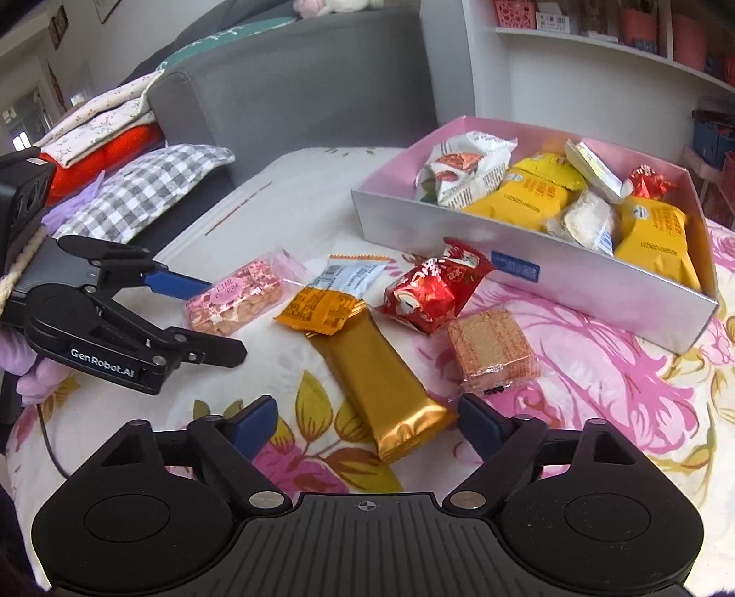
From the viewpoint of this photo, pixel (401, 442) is 14.4 centimeters away.
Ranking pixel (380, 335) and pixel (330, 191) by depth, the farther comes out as pixel (330, 191).
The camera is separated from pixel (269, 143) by 53.7 centimeters.
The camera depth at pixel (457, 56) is 82.9 centimeters.
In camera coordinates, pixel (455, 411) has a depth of 16.0 centimeters.
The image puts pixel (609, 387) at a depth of 14.5 centimeters.
